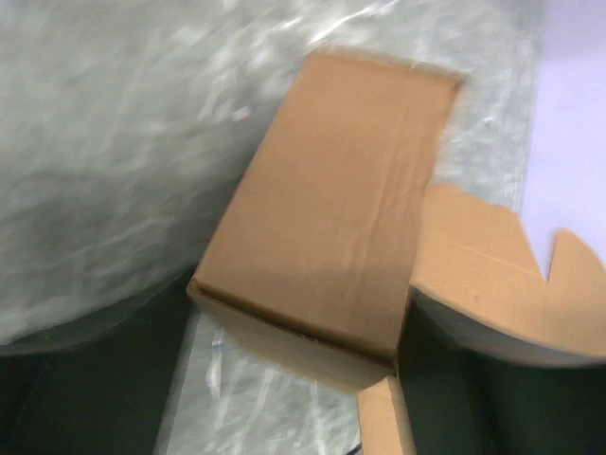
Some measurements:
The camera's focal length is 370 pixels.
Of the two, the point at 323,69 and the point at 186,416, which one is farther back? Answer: The point at 186,416.
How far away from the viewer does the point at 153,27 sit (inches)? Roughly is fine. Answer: Approximately 6 in.
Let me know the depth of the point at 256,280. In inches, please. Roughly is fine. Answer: Approximately 5 in.
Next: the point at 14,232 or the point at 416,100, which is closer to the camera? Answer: The point at 14,232.
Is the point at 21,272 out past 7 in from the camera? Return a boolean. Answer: False
